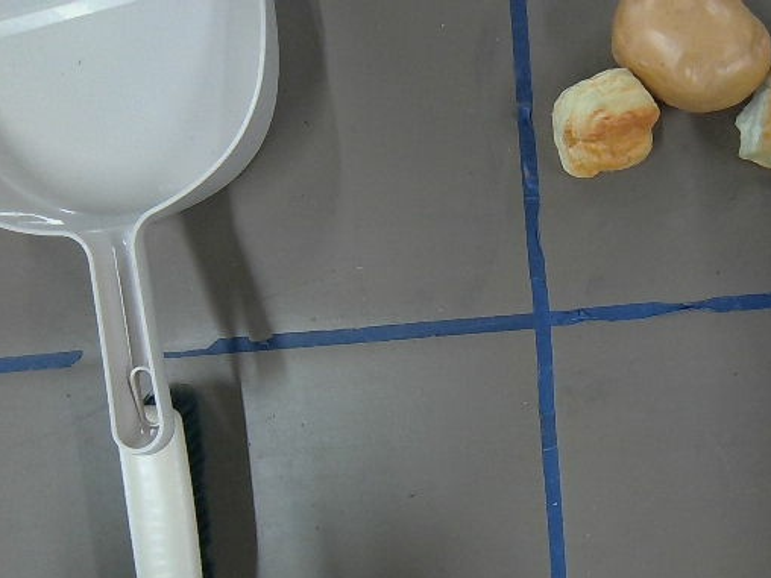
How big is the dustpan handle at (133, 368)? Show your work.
True size ≈ 12.6 cm
Edge pixels: (109, 232), (148, 453)
Size in the image = √((148 − 109)² + (453 − 232)²) = 224 px
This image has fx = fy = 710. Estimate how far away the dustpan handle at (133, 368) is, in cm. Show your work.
Depth = focal length × true size ÷ size in the image = 710 × 12.6 ÷ 224 = 39.9 cm
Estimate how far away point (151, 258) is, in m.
0.457
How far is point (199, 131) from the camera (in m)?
0.445
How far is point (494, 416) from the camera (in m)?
0.460
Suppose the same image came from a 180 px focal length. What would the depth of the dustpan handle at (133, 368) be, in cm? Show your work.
Depth = focal length × true size ÷ size in the image = 180 × 12.6 ÷ 224 = 10.1 cm
